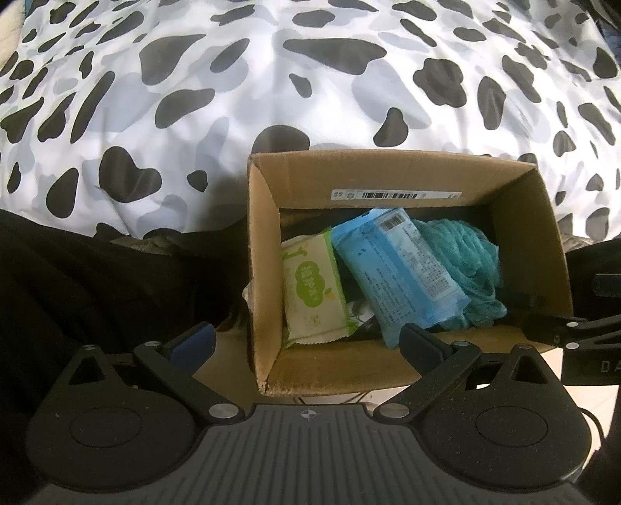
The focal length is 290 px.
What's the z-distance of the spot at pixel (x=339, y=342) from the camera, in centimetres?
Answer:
23.2
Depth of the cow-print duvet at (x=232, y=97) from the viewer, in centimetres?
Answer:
22.4
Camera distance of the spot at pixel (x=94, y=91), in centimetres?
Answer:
21.6
